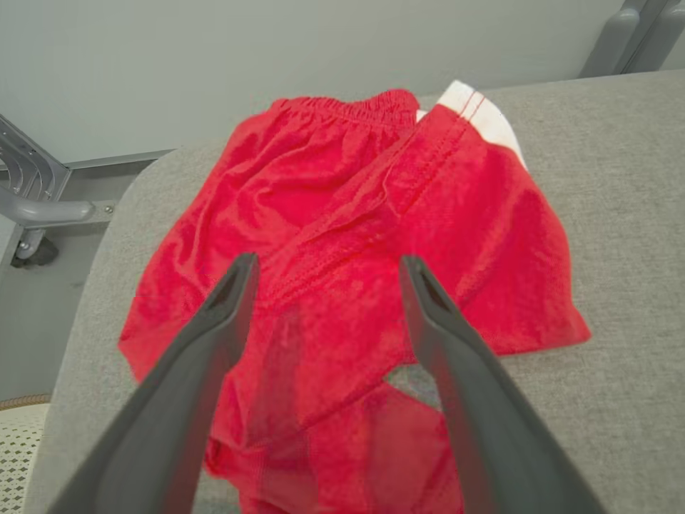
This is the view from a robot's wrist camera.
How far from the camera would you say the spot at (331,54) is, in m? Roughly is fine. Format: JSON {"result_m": 0.47}
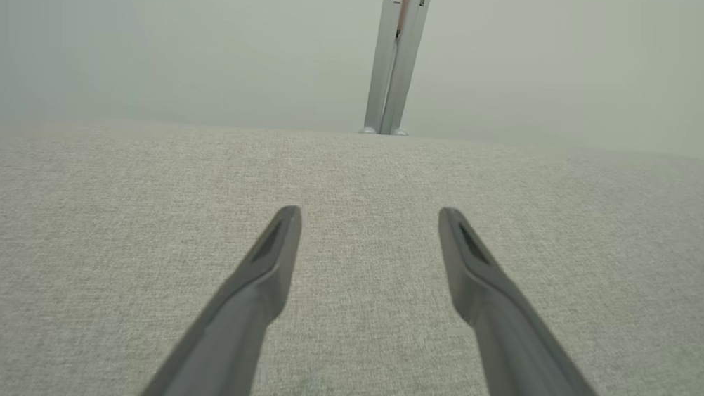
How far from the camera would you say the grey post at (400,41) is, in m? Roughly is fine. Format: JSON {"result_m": 0.60}
